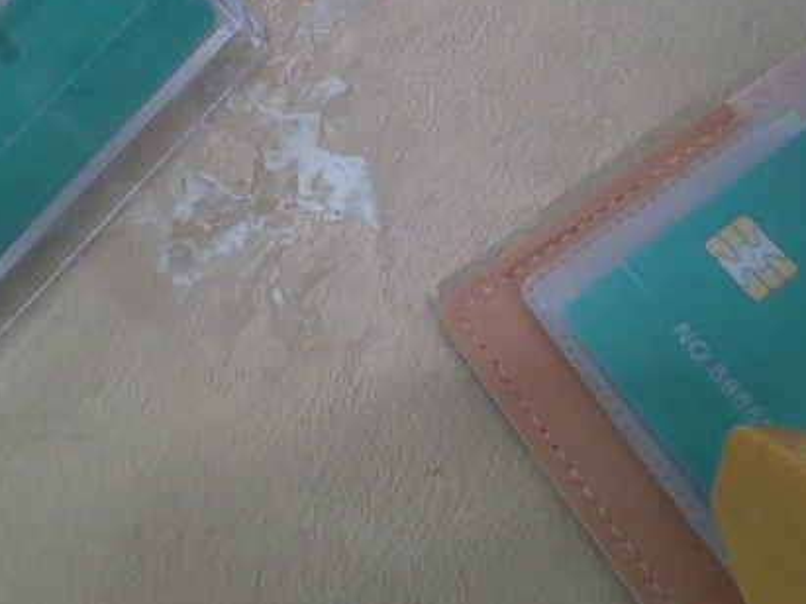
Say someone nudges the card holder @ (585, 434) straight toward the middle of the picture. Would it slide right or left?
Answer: left
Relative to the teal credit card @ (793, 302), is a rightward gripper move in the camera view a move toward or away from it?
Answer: toward
